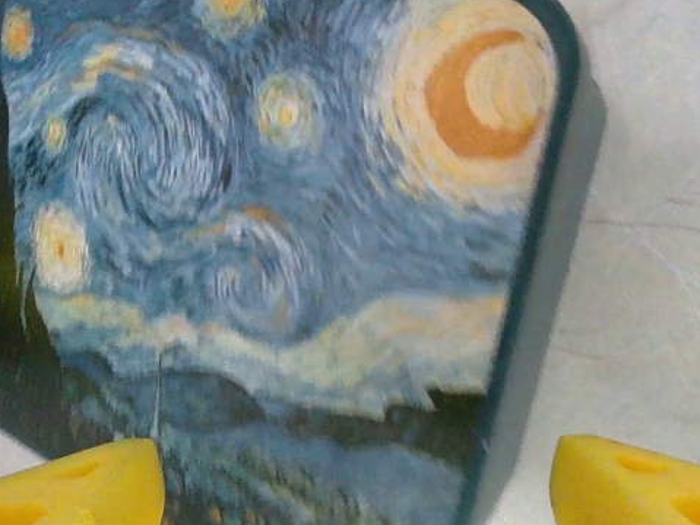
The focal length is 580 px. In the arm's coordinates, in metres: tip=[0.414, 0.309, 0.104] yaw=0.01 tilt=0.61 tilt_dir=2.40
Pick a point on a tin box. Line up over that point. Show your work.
Tin box: at (250, 234)
Going straight down, the gripper lands at: (387, 439)
Error right in the picture ~ -0.029 m
Error up in the picture ~ 0.037 m
Picture right, in the arm's axes = (cos(yaw), sin(yaw)) = (cos(0.01), sin(0.01)) = (1.000, 0.010)
Picture up, in the arm's axes = (-sin(yaw), cos(yaw)) = (-0.010, 1.000)
Move = error right * picture right + error up * picture up = -0.029 * (1.000, 0.010) + 0.037 * (-0.010, 1.000) = (-0.029, 0.037) m
Goal = tip + move = (0.414, 0.309) + (-0.029, 0.037) = (0.385, 0.346) m
Length of the move = sqrt((-0.029)**2 + 0.037**2) = 0.047 m
Lined up to begin with (within 0.02 m)? 0.047 >= 0.02, so no
